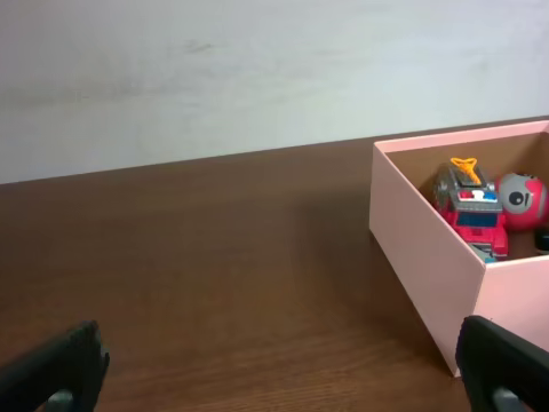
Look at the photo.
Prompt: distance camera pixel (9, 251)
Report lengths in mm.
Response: 444 millimeters

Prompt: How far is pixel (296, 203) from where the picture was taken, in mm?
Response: 474 millimeters

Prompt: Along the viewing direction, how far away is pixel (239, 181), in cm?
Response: 53.8 centimeters

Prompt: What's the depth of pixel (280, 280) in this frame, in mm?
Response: 357 millimeters

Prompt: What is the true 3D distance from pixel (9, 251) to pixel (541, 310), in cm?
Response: 52.7 centimeters

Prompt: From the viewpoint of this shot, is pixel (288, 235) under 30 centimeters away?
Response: no

